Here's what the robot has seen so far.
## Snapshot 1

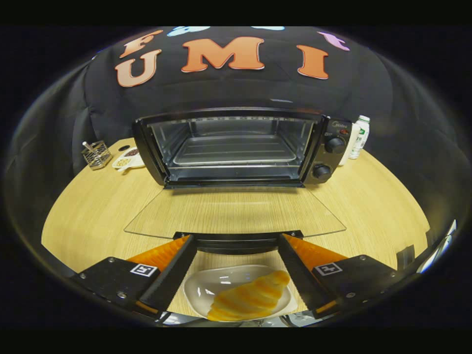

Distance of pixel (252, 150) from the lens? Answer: Roughly 36.4 cm
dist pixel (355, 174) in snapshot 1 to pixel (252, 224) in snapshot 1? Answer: Roughly 38.0 cm
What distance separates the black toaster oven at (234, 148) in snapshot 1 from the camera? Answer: Roughly 37.9 cm
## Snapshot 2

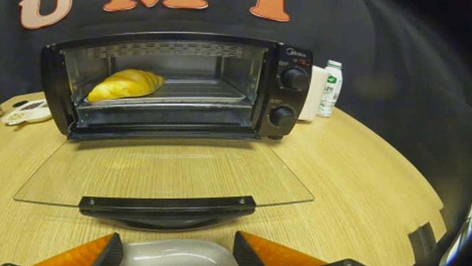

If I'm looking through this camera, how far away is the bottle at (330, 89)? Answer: Roughly 54.6 cm
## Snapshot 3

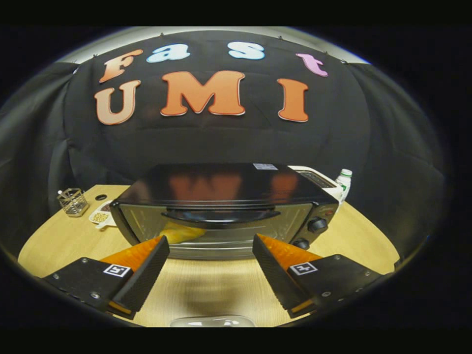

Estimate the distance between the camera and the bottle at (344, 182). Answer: Roughly 47.0 cm
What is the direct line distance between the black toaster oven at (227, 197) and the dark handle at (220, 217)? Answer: Roughly 5.3 cm
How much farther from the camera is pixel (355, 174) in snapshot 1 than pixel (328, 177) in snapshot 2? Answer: 8.3 cm
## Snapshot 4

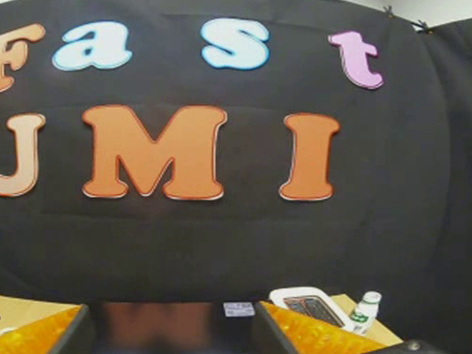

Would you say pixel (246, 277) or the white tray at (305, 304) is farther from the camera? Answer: Pixel (246, 277)
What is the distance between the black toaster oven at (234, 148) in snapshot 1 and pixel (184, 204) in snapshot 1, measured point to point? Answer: Roughly 18.9 cm
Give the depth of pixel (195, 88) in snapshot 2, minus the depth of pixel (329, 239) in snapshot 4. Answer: -61.6 cm
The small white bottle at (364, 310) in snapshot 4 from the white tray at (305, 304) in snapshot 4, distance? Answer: Roughly 14.8 cm
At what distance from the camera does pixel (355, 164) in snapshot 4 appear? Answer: Roughly 101.5 cm
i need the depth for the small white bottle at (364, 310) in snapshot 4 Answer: Roughly 58.9 cm
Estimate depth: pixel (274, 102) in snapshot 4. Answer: Roughly 95.4 cm
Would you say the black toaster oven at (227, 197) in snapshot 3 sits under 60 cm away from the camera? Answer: Yes
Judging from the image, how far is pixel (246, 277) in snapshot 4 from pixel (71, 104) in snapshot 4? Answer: Roughly 86.3 cm
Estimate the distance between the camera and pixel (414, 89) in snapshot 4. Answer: Roughly 105.7 cm
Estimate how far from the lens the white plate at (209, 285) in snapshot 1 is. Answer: Roughly 17.8 cm
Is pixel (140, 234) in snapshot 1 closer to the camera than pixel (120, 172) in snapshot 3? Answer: Yes
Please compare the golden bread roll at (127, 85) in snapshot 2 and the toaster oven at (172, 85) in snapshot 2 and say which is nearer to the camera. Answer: The golden bread roll
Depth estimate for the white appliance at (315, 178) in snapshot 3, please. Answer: Roughly 48.9 cm
